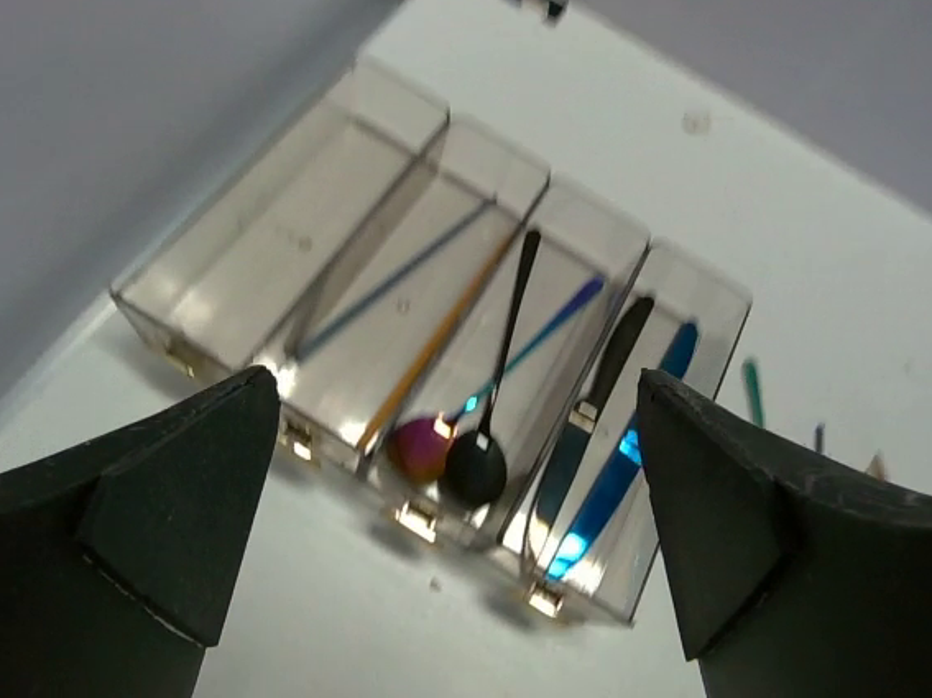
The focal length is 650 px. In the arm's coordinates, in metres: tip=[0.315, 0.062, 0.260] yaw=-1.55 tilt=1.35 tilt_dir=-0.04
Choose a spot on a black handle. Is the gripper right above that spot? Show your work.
Black handle: pixel (630, 324)
Spot straight below the gripper: (359, 527)
Gap right in the image ≈ 0.179 m
Gap up in the image ≈ 0.145 m
Image right, in the arm's axes = (cos(yaw), sin(yaw)) = (cos(-1.55), sin(-1.55)) = (0.021, -1.000)
Image up, in the arm's axes = (-sin(yaw), cos(yaw)) = (1.000, 0.021)
Move = gap right × image right + gap up × image up = 0.179 × (0.021, -1.000) + 0.145 × (1.000, 0.021) = (0.149, -0.176) m
Goal = tip + move = (0.315, 0.062) + (0.149, -0.176) = (0.464, -0.114) m
Distance to move = √(0.149² + (-0.176)²) = 0.231 m
Lined up (within 0.02 m)? 0.231 ≥ 0.02, so no
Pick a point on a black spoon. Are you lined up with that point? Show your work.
Black spoon: pixel (474, 480)
Spot straight below the gripper: (359, 527)
Gap right in the image ≈ 0.063 m
Gap up in the image ≈ 0.027 m
Image right, in the arm's axes = (cos(yaw), sin(yaw)) = (cos(-1.55), sin(-1.55)) = (0.021, -1.000)
Image up, in the arm's axes = (-sin(yaw), cos(yaw)) = (1.000, 0.021)
Move = gap right × image right + gap up × image up = 0.063 × (0.021, -1.000) + 0.027 × (1.000, 0.021) = (0.028, -0.062) m
Goal = tip + move = (0.315, 0.062) + (0.028, -0.062) = (0.343, 0.000) m
Distance to move = √(0.028² + (-0.062)²) = 0.068 m
Lined up (within 0.02 m)? 0.068 ≥ 0.02, so no
